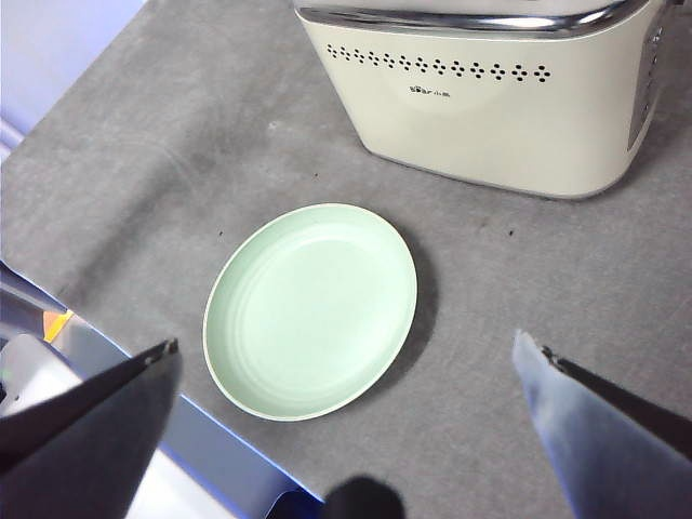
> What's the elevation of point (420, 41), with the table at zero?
16.4 centimeters
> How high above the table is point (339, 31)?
16.5 centimeters
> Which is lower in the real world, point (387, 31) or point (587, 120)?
point (587, 120)
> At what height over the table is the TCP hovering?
24.7 centimeters
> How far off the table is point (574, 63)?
15.2 centimeters
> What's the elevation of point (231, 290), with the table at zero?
1.6 centimeters
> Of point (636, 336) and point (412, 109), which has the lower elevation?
point (636, 336)
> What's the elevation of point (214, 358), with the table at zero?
2.0 centimeters
